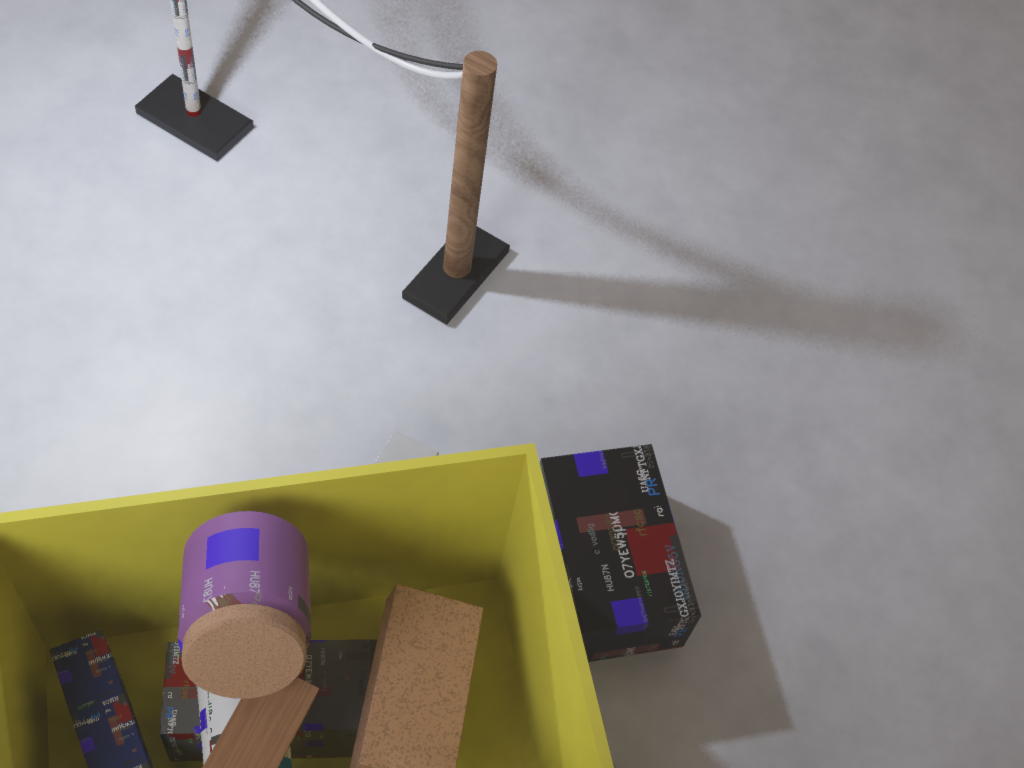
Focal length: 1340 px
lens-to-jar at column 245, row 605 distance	32.5 in
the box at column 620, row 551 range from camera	42.4 in
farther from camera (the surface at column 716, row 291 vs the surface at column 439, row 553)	the surface at column 716, row 291
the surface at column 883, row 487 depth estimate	47.8 in
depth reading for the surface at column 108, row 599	39.6 in
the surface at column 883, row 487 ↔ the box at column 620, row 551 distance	11.4 in
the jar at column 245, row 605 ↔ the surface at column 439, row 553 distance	10.1 in
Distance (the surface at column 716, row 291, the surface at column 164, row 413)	21.1 in
